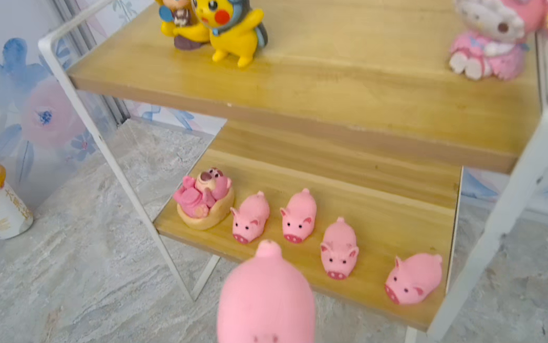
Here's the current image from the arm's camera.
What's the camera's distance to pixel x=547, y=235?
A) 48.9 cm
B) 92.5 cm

A) 48.9 cm

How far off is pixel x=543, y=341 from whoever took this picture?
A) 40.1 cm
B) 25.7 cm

A) 40.1 cm

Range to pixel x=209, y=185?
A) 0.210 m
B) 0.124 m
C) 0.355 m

C) 0.355 m

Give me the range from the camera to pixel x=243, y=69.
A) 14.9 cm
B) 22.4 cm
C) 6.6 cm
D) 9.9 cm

B) 22.4 cm

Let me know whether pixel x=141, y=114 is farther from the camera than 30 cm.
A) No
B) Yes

B) Yes

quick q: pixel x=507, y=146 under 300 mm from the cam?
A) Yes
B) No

A) Yes

